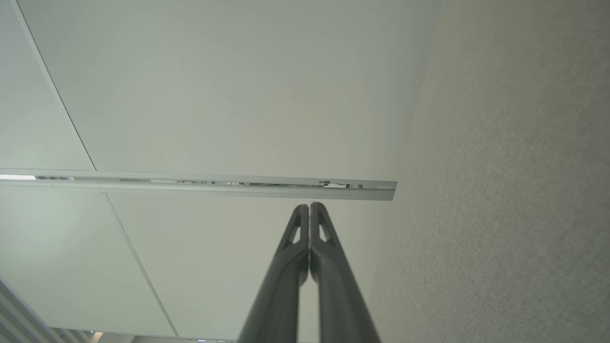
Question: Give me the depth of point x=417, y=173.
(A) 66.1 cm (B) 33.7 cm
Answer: B

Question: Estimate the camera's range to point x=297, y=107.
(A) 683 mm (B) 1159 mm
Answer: A

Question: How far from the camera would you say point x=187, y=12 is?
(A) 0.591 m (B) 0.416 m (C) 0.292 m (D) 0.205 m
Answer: A

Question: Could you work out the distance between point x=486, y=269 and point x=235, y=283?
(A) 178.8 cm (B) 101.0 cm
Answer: B

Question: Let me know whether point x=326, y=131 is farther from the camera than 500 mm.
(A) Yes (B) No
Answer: A

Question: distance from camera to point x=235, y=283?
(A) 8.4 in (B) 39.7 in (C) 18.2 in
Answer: B

